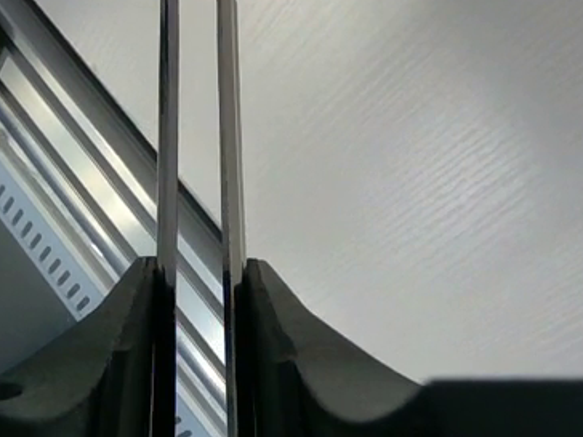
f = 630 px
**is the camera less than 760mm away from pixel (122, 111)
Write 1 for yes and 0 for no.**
1

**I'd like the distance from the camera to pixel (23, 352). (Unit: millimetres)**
Approximately 473mm

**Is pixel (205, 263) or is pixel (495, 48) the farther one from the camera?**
Pixel (205, 263)

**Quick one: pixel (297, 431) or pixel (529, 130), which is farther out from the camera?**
Pixel (529, 130)

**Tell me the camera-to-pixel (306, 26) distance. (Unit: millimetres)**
Approximately 272mm

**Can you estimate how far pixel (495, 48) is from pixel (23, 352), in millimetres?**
Approximately 405mm

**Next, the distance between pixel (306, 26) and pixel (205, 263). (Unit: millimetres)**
Approximately 144mm

